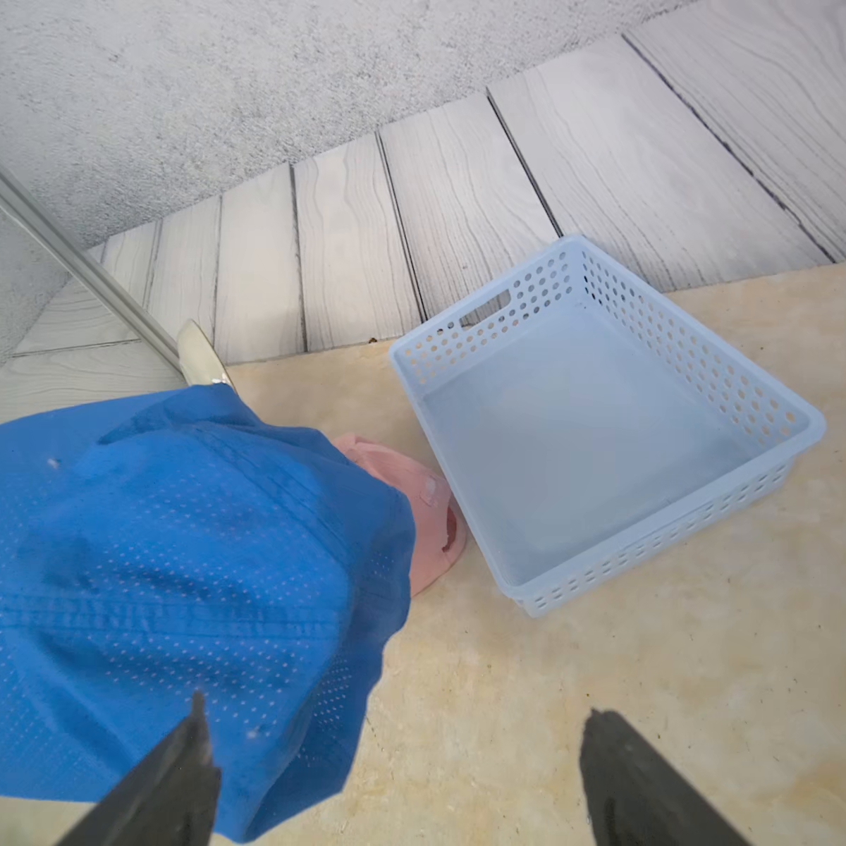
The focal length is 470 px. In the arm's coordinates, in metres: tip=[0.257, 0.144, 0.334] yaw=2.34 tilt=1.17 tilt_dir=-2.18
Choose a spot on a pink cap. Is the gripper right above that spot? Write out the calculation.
Pink cap: pixel (438, 512)
Going straight down, the gripper lands at: (593, 812)
Gap right in the image ~ -0.085 m
Gap up in the image ~ 0.213 m
Image right, in the arm's axes = (cos(yaw), sin(yaw)) = (cos(2.34), sin(2.34)) = (-0.696, 0.718)
Image up, in the arm's axes = (-sin(yaw), cos(yaw)) = (-0.718, -0.696)
Move = gap right * image right + gap up * image up = -0.085 * (-0.696, 0.718) + 0.213 * (-0.718, -0.696) = (-0.094, -0.209) m
Target = tip + move = (0.257, 0.144) + (-0.094, -0.209) = (0.163, -0.065) m
Length of the move = sqrt((-0.094)**2 + (-0.209)**2) = 0.229 m
Lined up (within 0.02 m)? 0.229 >= 0.02, so no
